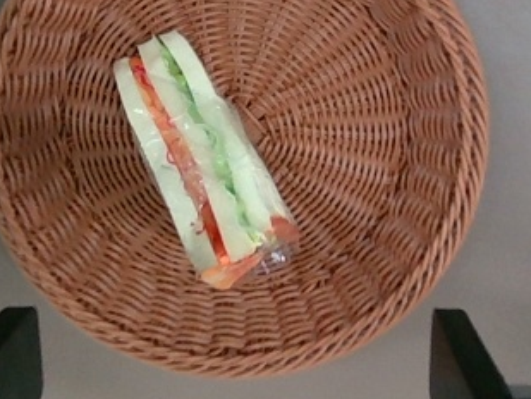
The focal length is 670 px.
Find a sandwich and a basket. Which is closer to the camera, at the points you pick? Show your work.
Sandwich: at (234, 224), depth ≈ 32.2 cm
Basket: at (322, 26), depth ≈ 40.7 cm
Comparison: 32.2 < 40.7
Answer: sandwich
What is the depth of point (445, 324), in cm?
13.6
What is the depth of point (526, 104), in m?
0.434
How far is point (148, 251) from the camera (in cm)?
43.7
